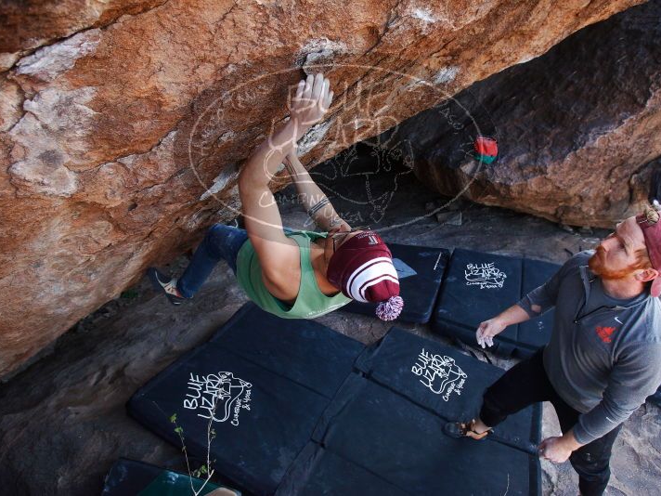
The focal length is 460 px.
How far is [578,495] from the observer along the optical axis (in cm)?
269

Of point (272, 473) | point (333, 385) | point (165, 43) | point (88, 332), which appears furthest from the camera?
point (88, 332)

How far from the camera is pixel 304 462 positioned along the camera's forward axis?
2627 mm

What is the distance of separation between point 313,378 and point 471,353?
4.25ft

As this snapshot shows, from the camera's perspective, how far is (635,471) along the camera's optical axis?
2.85 m

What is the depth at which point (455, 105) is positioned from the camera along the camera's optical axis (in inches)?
188

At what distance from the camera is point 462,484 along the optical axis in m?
2.60

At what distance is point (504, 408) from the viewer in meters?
2.44

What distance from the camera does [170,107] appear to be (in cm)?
174

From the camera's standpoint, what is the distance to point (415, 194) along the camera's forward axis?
556 centimetres

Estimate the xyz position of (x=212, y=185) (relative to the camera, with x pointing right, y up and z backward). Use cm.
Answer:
(-65, 35, -254)

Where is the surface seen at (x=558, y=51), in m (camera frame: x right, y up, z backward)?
(2.15, 1.85, -4.31)

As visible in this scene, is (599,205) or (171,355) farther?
(599,205)

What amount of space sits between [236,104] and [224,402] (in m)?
1.82

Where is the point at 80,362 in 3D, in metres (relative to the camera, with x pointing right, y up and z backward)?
(-1.76, -0.81, -3.25)

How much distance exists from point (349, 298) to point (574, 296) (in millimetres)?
1010

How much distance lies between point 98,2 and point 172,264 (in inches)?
124

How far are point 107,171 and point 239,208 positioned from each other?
4.53ft

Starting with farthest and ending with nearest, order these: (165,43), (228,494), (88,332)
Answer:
(88,332), (228,494), (165,43)

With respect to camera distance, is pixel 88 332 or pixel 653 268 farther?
pixel 88 332

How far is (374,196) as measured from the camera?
17.4 feet

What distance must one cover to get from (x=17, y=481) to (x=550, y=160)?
4531 mm

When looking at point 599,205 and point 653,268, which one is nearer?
point 653,268
